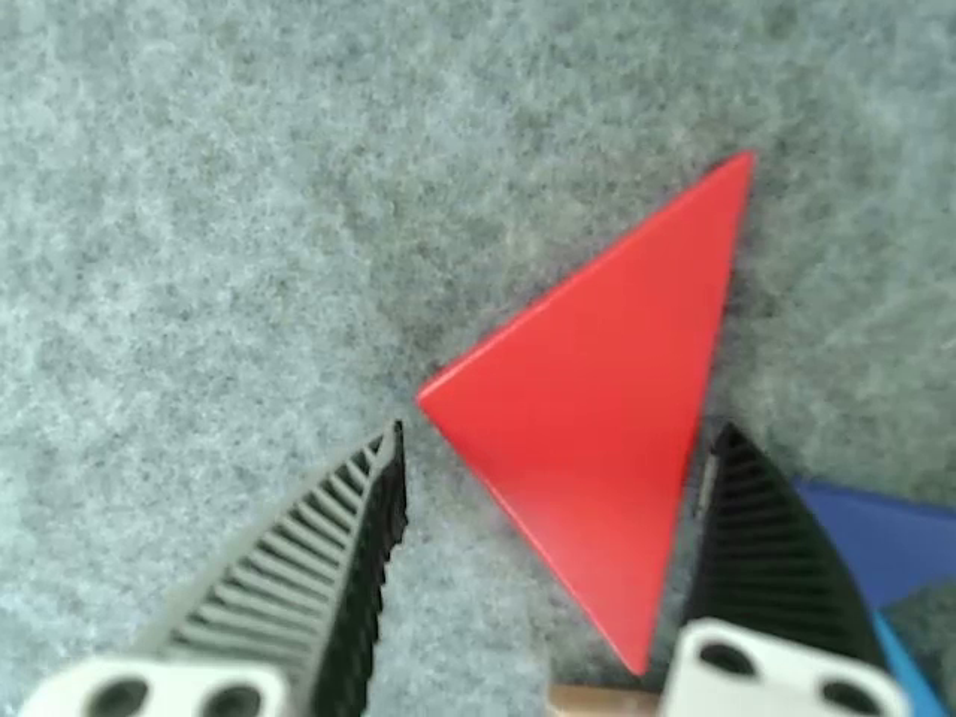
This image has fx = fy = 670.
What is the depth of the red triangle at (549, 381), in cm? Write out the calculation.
Physical size ~ 4.2 cm
Edges: (456, 361), (697, 413)
Apparent size = sqrt((697 - 456)**2 + (413 - 361)**2) = 247 px
Distance from the camera = focal length * physical size / apparent size = 670 * 4.2 / 247 = 11.4 cm
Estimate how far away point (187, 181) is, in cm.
12.0
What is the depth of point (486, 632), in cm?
13.5
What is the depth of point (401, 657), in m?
0.138
